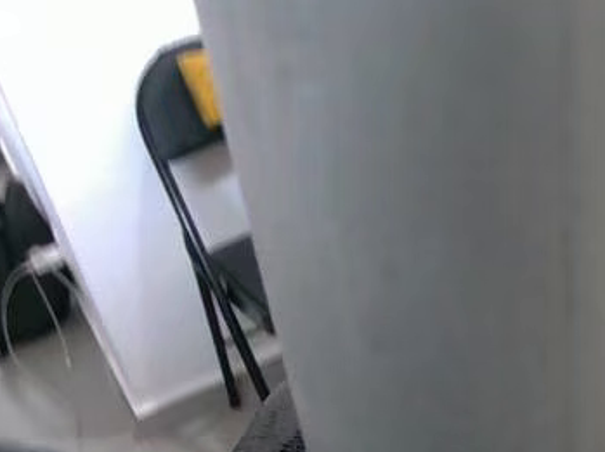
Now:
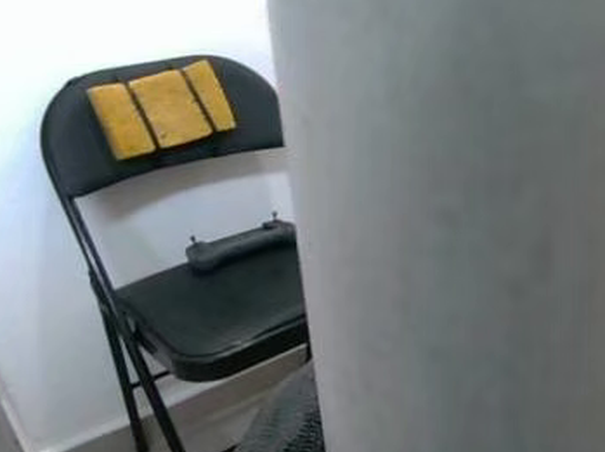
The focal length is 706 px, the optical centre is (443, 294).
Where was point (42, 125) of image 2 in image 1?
[138, 94]
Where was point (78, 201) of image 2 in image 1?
[172, 164]
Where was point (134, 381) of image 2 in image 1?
[226, 338]
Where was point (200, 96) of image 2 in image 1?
hidden
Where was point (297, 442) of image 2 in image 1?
on the gripper
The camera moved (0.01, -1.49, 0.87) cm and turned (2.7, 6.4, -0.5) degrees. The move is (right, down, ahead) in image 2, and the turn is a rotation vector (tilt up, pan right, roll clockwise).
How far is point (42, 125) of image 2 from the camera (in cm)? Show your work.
In image 1: (138, 94)
Lens distortion: too large to triangulate
Depth ≈ 109.1 cm
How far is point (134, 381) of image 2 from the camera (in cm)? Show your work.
In image 1: (226, 338)
Lens distortion: small
Without the rotation = (226, 338) rotated by (-2.7, -6.4, 0.5) degrees = (135, 372)
Parallax in y = 372 − 381 = -9 px, too small to triangulate
Depth ≈ 130.1 cm
